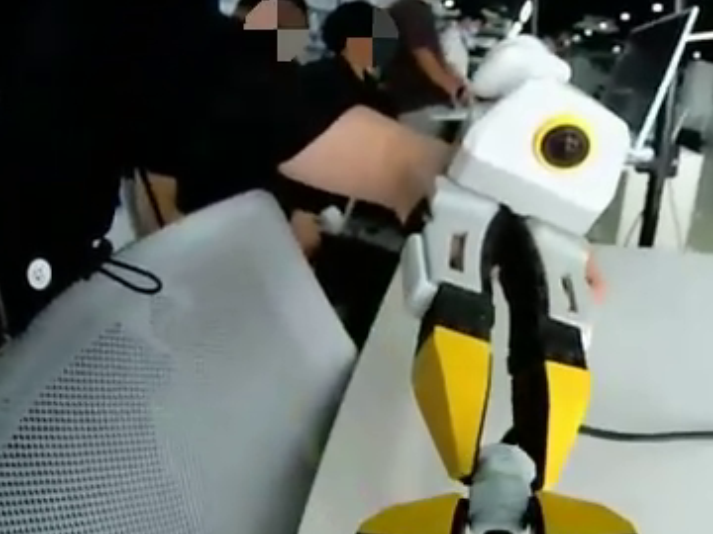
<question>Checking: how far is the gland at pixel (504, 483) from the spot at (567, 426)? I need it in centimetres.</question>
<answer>3.5 centimetres</answer>
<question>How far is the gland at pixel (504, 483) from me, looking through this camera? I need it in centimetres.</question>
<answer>9.9 centimetres</answer>
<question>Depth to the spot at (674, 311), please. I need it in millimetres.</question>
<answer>369 millimetres</answer>
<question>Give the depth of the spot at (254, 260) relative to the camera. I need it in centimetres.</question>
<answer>31.9 centimetres</answer>
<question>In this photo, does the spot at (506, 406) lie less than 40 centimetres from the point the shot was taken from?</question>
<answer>yes</answer>
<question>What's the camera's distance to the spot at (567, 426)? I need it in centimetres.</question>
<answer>11.7 centimetres</answer>
